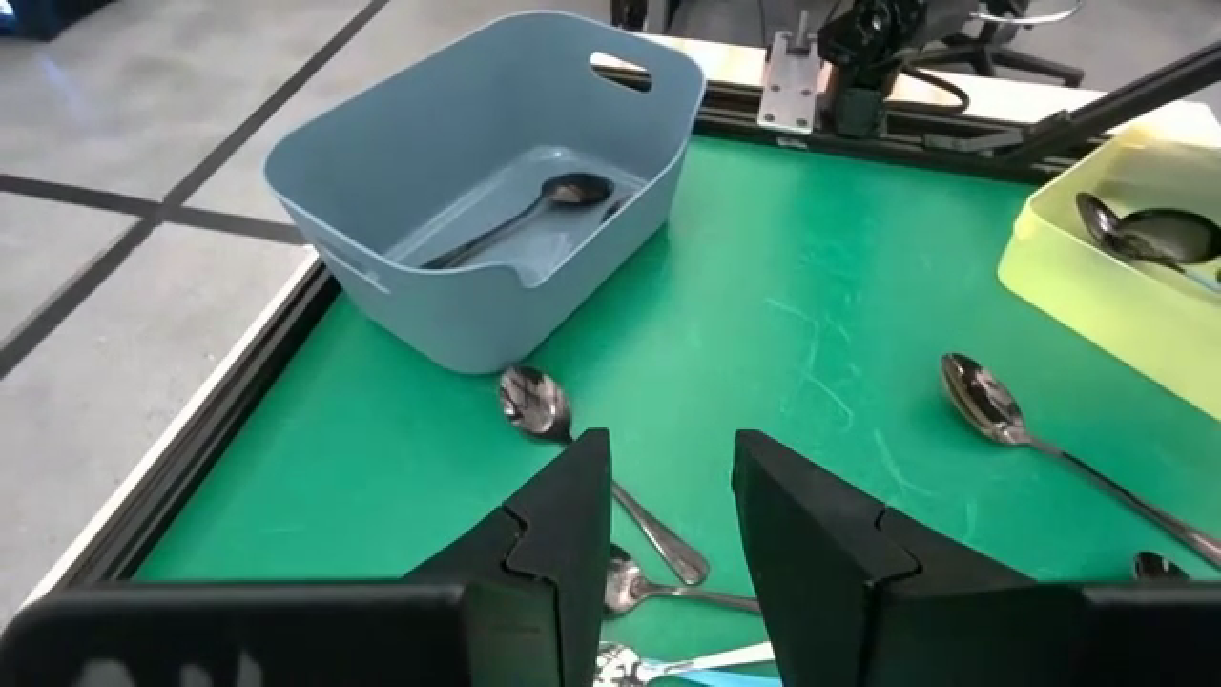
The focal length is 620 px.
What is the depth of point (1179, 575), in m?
0.313
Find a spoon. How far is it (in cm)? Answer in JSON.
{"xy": [985, 403], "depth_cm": 37.3}
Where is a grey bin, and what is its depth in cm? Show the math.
Position in the image: (422, 163)
Opposite edges: (432, 58), (600, 283)
Size in pixels = sqrt((600 - 432)^2 + (283 - 58)^2) = 281 px
Real size: about 20.1 cm
Distance = focal length * real size / size in pixels = 620 * 20.1 / 281 = 44.3 cm
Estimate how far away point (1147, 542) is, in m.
0.339
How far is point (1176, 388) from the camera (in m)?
0.394
